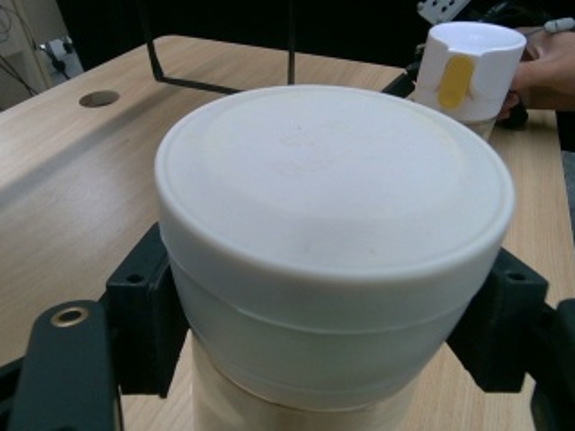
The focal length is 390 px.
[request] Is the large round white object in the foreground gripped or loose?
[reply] Gripped
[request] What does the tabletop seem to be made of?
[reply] It seems to be made of light wood or a wood-look laminate.
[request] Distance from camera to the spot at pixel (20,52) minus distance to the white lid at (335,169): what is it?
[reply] ~1286 mm.
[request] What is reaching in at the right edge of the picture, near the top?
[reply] A person's hand
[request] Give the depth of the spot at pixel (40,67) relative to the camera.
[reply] ~1416 mm.
